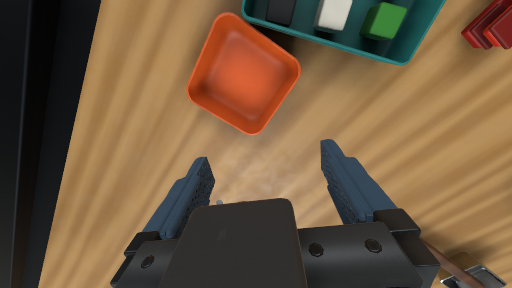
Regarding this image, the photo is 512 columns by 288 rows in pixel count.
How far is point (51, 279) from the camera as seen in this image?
52.5cm

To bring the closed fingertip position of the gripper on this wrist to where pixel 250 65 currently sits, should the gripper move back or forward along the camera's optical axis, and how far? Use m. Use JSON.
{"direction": "forward", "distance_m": 0.079}

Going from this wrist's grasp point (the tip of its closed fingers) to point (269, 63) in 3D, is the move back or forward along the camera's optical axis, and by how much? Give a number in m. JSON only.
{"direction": "forward", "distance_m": 0.077}

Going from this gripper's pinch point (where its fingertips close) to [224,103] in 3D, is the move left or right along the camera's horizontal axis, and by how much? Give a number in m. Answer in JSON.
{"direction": "left", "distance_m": 0.052}

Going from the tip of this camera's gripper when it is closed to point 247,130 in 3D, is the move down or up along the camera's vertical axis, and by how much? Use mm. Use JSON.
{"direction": "up", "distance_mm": 34}

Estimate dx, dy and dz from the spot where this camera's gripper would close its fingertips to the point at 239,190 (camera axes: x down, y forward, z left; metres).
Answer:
(0.070, 0.179, 0.037)

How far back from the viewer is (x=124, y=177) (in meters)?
0.338

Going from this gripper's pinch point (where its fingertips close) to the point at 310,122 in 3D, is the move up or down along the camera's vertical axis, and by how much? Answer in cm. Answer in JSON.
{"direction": "up", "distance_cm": 4.8}

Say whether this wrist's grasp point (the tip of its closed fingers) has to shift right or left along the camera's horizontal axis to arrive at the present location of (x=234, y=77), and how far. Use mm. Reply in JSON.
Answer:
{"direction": "left", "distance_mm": 36}

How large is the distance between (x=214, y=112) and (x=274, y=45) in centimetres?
10.7

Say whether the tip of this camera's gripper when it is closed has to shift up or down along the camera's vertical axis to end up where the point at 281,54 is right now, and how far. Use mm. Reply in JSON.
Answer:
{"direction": "up", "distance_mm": 119}

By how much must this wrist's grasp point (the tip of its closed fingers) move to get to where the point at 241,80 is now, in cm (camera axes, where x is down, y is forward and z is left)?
(-10.1, 8.8, 2.6)

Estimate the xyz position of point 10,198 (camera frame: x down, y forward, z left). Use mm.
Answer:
(99, 332, 448)

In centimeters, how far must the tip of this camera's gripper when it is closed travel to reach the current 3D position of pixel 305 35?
13.4

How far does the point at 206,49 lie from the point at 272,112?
0.345ft

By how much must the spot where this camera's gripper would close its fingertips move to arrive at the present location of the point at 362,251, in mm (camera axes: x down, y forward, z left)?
(18, -100, -27)

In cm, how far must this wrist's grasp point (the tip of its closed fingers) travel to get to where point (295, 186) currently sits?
18.9

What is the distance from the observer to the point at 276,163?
1.002 ft

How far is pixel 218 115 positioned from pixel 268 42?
0.341 feet

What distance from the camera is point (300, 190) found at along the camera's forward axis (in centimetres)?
32.8
